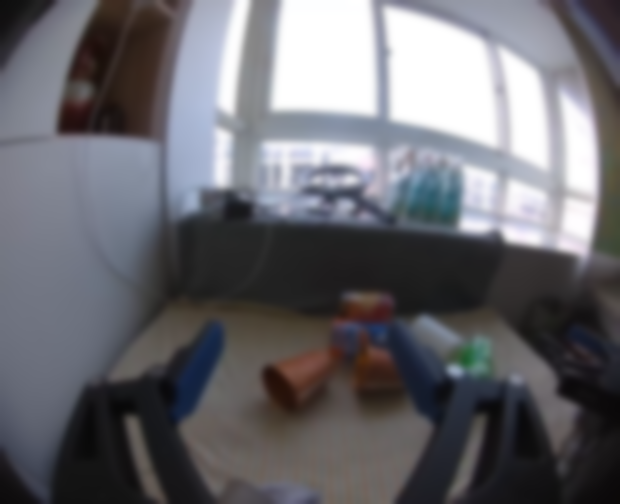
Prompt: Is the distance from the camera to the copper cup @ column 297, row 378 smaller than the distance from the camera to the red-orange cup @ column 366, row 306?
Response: Yes.

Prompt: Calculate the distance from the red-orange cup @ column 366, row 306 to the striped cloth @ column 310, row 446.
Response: 25.1 cm.

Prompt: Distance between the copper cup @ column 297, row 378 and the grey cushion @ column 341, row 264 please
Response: 28.3 cm.

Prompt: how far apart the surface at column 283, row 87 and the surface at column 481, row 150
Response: 119.7 cm.

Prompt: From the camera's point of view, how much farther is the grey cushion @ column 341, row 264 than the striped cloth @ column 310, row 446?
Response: 28.1 cm.

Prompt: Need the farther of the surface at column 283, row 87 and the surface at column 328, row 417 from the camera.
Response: The surface at column 283, row 87.

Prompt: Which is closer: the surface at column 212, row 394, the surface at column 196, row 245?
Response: The surface at column 212, row 394.

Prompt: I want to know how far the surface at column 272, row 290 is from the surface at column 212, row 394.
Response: 27.0 cm.

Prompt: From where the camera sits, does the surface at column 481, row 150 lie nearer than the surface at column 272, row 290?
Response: No.

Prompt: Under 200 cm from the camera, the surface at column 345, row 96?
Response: Yes.

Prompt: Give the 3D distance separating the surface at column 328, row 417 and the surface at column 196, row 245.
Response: 43.9 cm.

